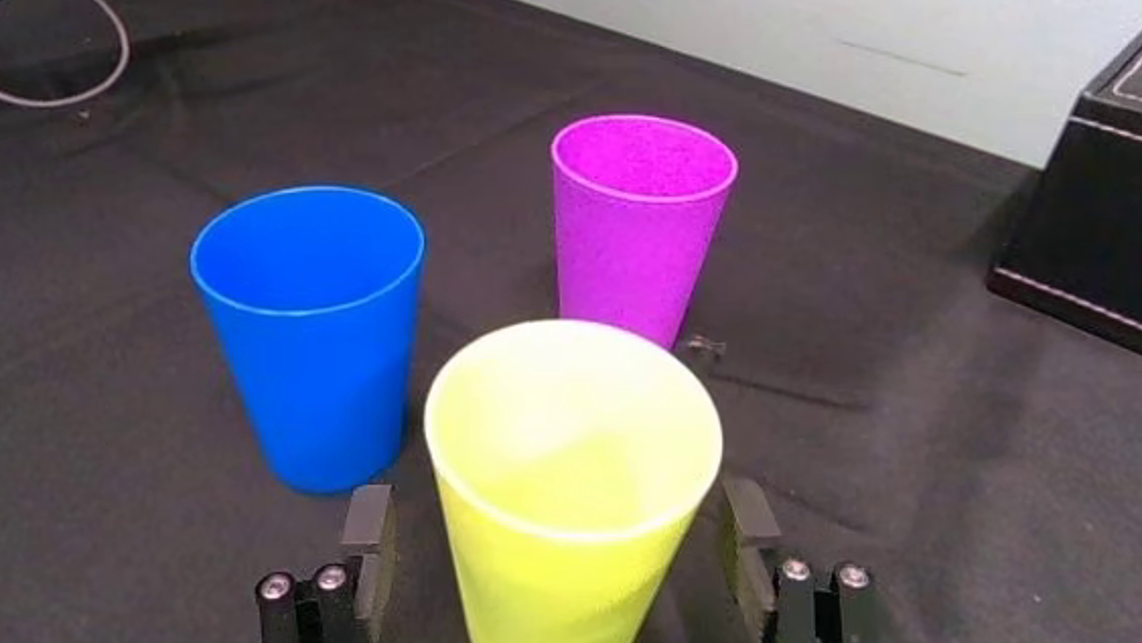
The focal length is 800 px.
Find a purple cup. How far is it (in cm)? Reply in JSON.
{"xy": [629, 262], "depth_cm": 26.6}
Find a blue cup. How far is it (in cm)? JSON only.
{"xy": [305, 272], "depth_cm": 26.0}
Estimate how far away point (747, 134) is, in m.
0.48
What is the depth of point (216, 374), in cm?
29.5
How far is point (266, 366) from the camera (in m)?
0.21
